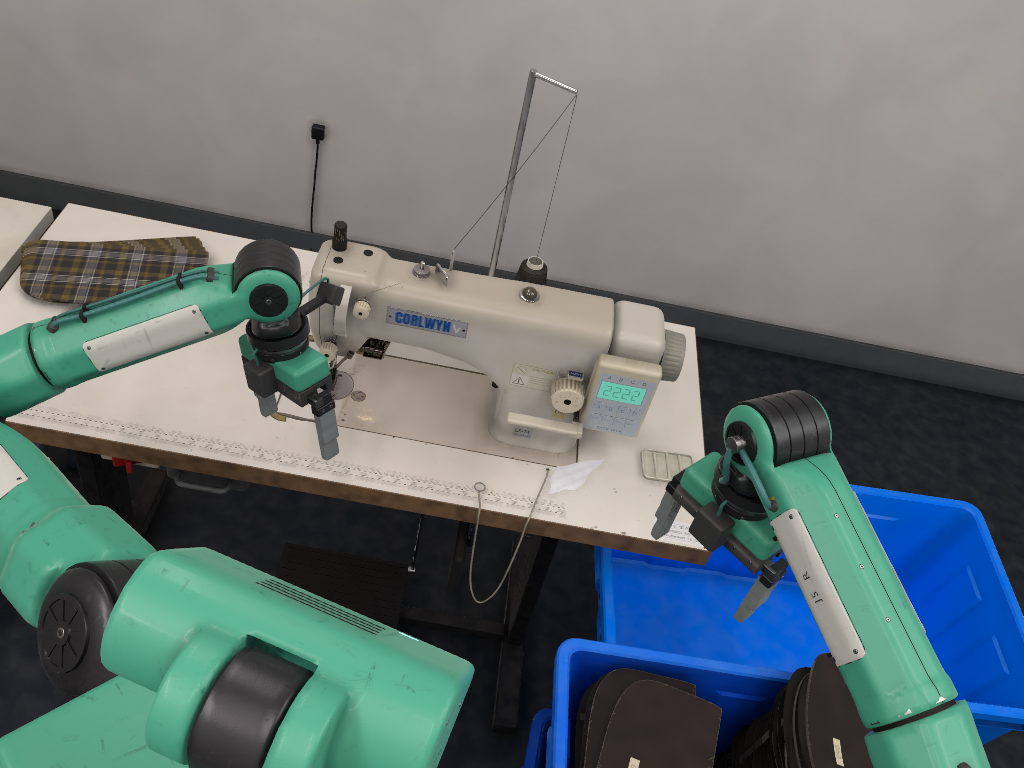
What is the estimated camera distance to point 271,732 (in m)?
0.442

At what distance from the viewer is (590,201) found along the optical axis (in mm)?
2700

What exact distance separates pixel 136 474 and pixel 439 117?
1210 mm

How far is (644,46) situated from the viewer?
2374 millimetres

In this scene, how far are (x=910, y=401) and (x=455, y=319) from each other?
6.866 feet

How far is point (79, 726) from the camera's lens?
0.630 meters

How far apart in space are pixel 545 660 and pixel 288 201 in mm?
1537

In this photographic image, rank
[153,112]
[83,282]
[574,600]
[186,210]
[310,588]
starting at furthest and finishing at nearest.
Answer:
[186,210], [153,112], [574,600], [310,588], [83,282]

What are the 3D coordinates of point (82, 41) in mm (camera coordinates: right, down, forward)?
(-1138, -908, 2501)

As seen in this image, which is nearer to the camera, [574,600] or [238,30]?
[574,600]

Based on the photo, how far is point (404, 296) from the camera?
1.333 meters

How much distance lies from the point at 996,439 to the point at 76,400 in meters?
2.613

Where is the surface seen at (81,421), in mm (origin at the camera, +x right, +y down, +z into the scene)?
(-628, 55, 1377)

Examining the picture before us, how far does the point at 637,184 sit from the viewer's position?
2.648 meters

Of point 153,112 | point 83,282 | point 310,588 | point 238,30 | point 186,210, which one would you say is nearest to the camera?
point 83,282

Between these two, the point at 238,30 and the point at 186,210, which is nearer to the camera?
the point at 238,30

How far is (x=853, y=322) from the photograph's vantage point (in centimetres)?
291.4

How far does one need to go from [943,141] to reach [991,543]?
1176 mm

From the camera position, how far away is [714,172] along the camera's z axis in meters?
2.601

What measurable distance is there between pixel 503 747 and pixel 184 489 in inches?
37.68

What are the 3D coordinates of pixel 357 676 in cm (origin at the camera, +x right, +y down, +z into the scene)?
(-7.7, 14.6, 47.1)

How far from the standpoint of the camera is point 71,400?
1.401 m

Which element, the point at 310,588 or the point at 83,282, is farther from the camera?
the point at 310,588
